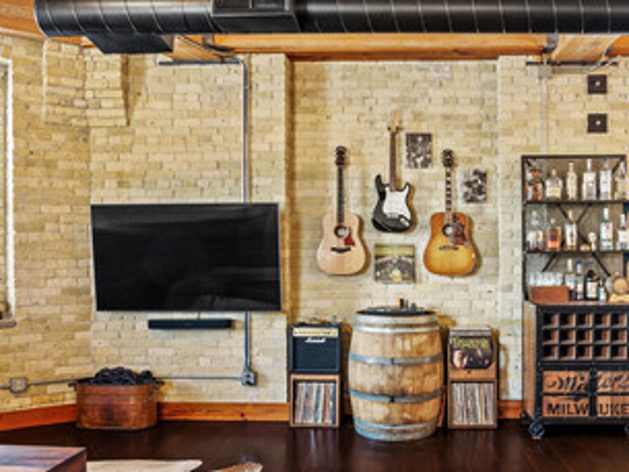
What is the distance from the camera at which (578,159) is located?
5310 mm

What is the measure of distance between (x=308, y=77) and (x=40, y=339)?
329cm

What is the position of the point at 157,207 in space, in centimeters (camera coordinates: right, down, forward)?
(-134, -25, 564)

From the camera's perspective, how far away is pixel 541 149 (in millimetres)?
5355

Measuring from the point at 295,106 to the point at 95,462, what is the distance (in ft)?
11.1

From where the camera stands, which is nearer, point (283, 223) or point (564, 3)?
point (564, 3)

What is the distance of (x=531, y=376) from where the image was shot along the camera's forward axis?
495 centimetres

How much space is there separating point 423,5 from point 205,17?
1.24m

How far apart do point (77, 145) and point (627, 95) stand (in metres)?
4.95

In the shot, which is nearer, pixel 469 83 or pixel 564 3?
pixel 564 3

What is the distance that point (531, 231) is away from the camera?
17.4 feet

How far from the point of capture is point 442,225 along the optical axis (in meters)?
5.44

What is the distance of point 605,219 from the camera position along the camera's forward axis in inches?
207

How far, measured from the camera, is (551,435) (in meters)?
4.79

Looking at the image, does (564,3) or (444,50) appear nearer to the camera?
(564,3)

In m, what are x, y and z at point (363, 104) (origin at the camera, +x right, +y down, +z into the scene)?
(0.48, -1.21, 5.69)

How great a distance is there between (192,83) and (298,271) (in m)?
1.93

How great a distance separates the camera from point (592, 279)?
5.15m

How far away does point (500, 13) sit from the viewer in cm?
337

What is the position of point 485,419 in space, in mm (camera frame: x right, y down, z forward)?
(1461, 1556, 5012)

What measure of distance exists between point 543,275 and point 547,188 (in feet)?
2.56
